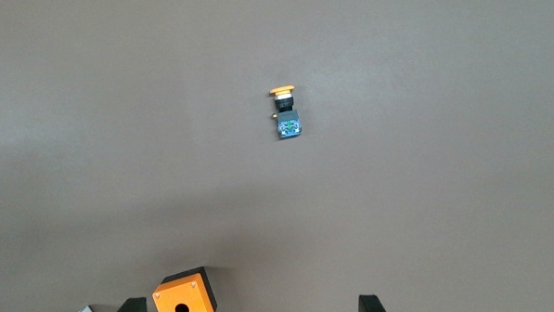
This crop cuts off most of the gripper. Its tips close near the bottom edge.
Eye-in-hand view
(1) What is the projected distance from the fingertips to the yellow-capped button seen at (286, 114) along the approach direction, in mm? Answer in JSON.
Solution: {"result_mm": 401}
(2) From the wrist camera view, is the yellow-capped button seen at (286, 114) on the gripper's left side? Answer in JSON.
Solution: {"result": false}
